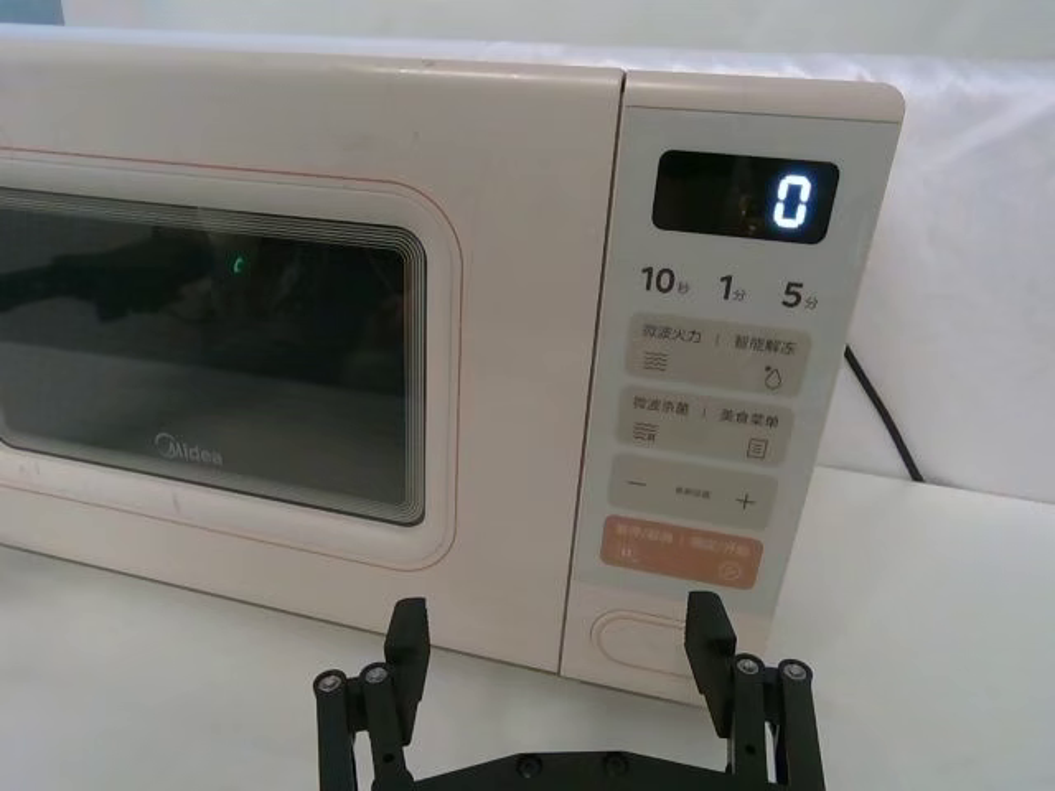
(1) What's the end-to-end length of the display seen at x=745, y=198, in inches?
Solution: Somewhere around 2.1 inches.
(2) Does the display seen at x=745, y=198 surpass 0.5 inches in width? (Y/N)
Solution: Y.
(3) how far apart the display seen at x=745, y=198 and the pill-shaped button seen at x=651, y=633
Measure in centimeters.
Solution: The distance is about 17.0 centimeters.
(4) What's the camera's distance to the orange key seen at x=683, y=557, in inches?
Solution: Approximately 9.7 inches.
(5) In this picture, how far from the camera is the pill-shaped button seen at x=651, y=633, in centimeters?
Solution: I'd estimate 26.2 centimeters.
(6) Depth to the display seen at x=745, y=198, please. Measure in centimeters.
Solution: The camera is 19.7 centimeters from the display seen at x=745, y=198.
